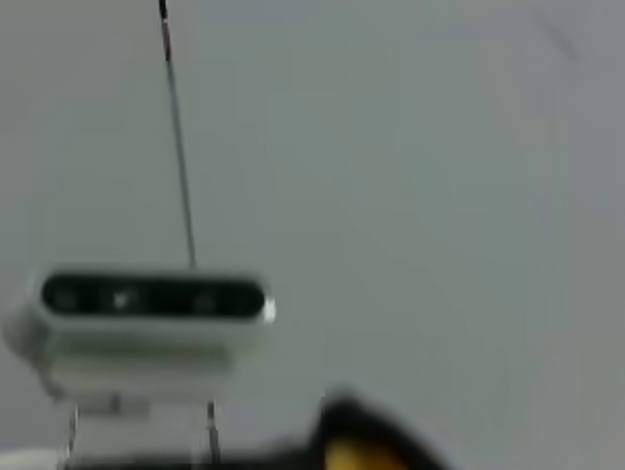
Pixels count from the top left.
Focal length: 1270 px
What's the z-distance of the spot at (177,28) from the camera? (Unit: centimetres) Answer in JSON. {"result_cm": 71.0}
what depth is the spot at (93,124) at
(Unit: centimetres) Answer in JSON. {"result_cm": 70.8}
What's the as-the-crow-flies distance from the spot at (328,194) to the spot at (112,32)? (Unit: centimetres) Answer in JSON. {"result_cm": 15.0}
